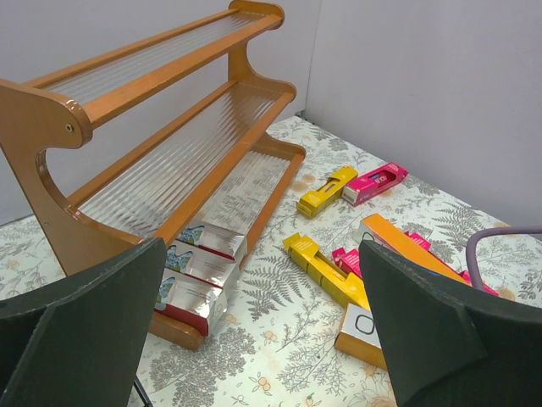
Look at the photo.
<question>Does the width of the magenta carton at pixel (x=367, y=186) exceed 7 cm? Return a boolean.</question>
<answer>False</answer>
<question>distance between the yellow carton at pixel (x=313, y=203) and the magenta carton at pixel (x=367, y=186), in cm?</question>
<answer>13.0</answer>
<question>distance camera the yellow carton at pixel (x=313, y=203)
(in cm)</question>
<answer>60.5</answer>
